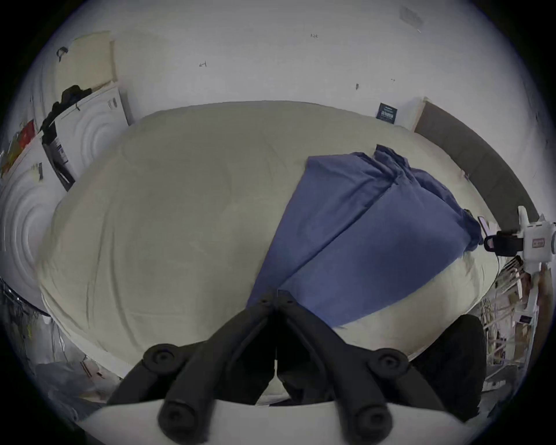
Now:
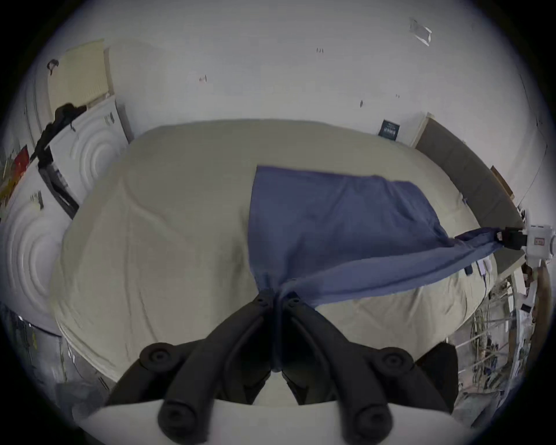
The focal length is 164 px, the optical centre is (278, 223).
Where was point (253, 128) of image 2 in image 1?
[250, 106]
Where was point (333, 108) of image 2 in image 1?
[329, 90]
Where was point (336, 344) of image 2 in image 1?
on the gripper
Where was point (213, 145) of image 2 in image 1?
[210, 117]
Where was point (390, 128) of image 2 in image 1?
[388, 112]
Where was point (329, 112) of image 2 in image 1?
[326, 95]
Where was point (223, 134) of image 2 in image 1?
[220, 110]
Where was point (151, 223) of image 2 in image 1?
[140, 174]
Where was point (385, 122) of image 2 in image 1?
[382, 105]
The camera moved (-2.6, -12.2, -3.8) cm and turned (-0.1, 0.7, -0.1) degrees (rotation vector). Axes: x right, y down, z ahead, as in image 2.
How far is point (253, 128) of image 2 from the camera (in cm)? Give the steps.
In image 1: (250, 106)
Lens distortion: too large to triangulate
Depth ~ 73.6 cm
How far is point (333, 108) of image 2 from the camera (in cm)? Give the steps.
In image 1: (329, 90)
Lens distortion: too large to triangulate
Depth ~ 84.1 cm
